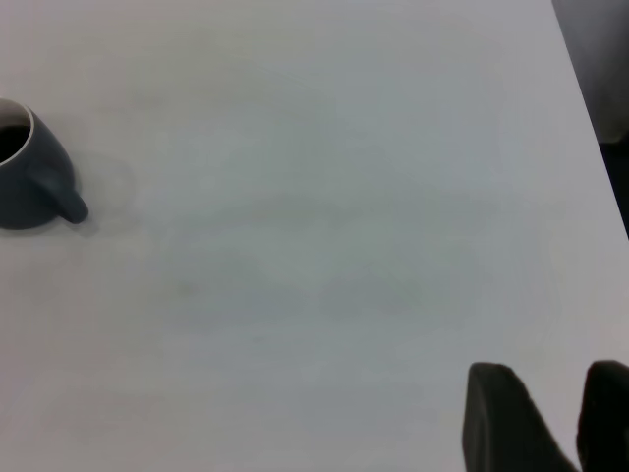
For this image, determine the depth of the grey cup at [34, 187]. [mm] Roughly is fine. -> ~502 mm.
How far off is the spot at [34, 70] from whoever took this picture, in mm? Roughly is fine. -> ~647 mm.
Camera distance of the spot at [565, 256], in mm? Roughly is fine. -> ~560 mm.
Judging from the image, how far is the grey cup at [34, 187] from the spot at [176, 319], in mm? Roughly is fine. -> ~160 mm.
what depth is the spot at [203, 376] at
[mm] Roughly is fine. -> ~489 mm.
The spot at [107, 108] or the spot at [110, 323], which one's closer? -> The spot at [110, 323].
